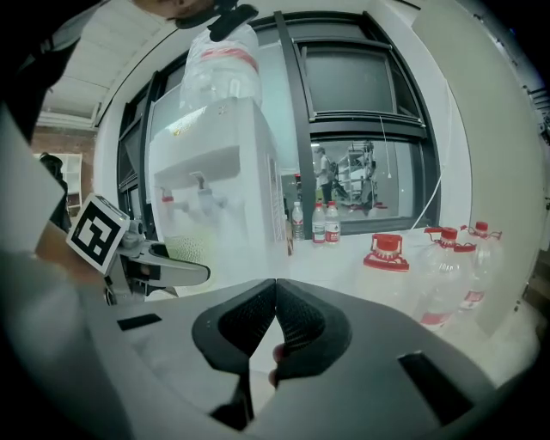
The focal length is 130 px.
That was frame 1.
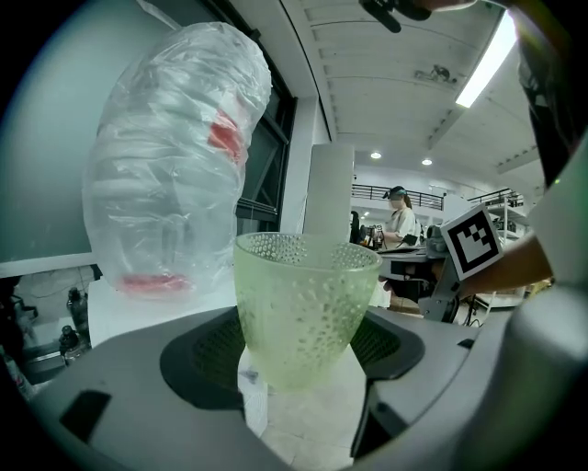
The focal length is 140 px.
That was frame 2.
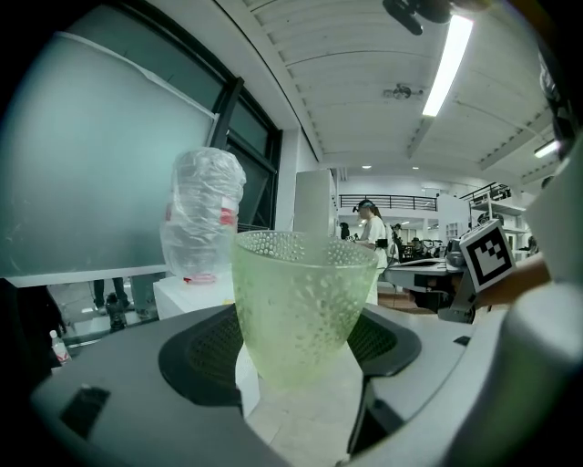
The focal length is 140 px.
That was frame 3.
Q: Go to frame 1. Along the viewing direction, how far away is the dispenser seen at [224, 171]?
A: 235 mm
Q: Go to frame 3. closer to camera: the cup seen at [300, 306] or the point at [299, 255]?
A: the cup seen at [300, 306]
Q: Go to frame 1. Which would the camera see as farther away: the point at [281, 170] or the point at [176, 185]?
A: the point at [281, 170]
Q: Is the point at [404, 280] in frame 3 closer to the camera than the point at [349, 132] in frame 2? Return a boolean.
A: true
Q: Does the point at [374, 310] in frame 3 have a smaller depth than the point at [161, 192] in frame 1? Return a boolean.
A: true
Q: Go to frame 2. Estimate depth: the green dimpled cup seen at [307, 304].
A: 47 mm
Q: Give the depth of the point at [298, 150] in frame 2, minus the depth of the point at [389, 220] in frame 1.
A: 567 mm
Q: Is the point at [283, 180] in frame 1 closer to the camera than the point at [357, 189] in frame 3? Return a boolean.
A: true
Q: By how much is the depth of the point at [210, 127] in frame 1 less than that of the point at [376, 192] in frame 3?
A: 5317 mm
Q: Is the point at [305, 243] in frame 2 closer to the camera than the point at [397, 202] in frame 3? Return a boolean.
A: true
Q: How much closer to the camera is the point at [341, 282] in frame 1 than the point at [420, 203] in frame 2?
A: 4512 mm
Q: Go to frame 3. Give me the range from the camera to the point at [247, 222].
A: 1630 mm
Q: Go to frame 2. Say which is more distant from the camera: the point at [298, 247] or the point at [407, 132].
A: the point at [407, 132]
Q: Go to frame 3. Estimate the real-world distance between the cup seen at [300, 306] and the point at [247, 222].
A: 1688 mm
